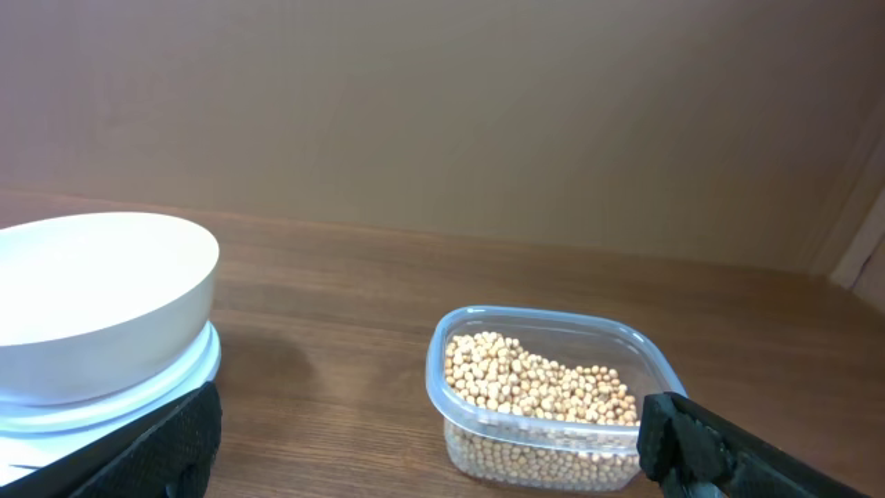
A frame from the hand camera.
Operator: Still short of the white bowl at (108, 271) after the jaws advance 60 centimeters straight ahead? Answer yes or no.
Robot: no
Operator: Give me the side offset to the white bowl at (108, 271), measured from the fingertips. Measure in centimeters.
Robot: left: 26.4 centimeters
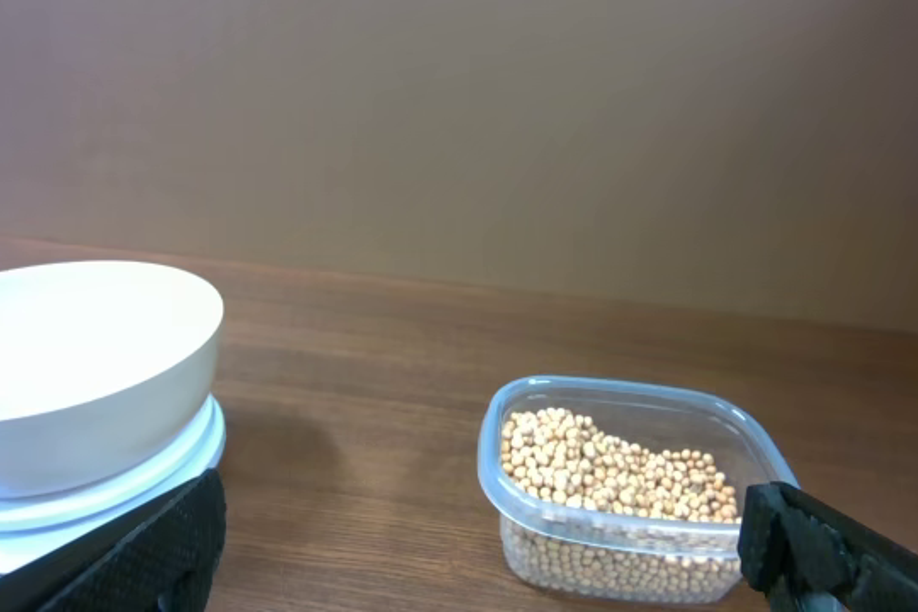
Operator: Still short of the white bowl at (87, 334) after the jaws advance 12 centimeters straight ahead? Answer yes or no.
Robot: yes
Operator: Give me the side offset to the white bowl at (87, 334), measured from the fingertips. Measure in centimeters.
Robot: left: 26.4 centimeters
